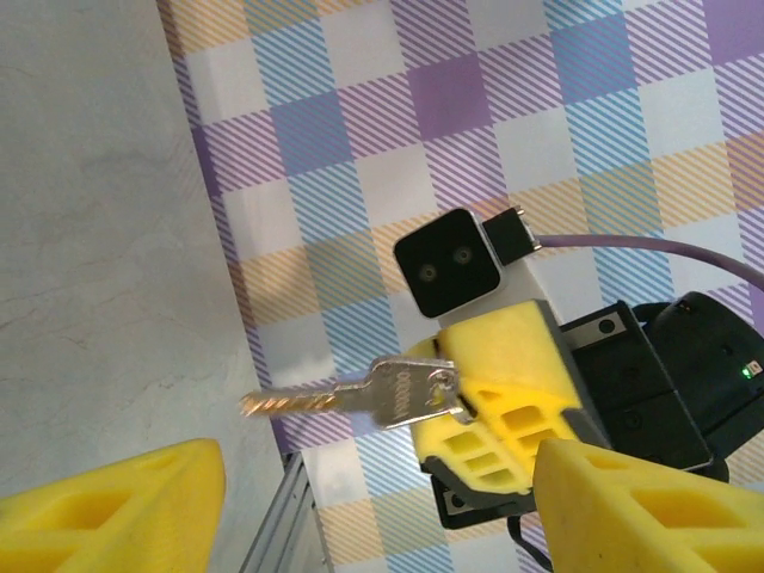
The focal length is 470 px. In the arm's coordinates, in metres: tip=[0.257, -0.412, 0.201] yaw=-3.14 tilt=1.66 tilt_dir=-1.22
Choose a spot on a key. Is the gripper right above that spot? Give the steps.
Key: at (404, 390)
Spot straight below the gripper: left of the image
Offset right in the image ≈ -0.004 m
Offset up in the image ≈ 0.028 m
Image right, in the arm's axes = (cos(yaw), sin(yaw)) = (cos(-3.14), sin(-3.14)) = (-1.000, -0.002)
Image up, in the arm's axes = (-sin(yaw), cos(yaw)) = (0.002, -1.000)
Move = offset right × image right + offset up × image up = -0.004 × (-1.000, -0.002) + 0.028 × (0.002, -1.000) = (0.004, -0.028) m
New position = tip + move = (0.257, -0.412) + (0.004, -0.028) = (0.261, -0.440) m
Length of the move = √(0.004² + (-0.028)²) = 0.028 m
Lined up (within 0.02 m)? 0.028 ≥ 0.02, so no
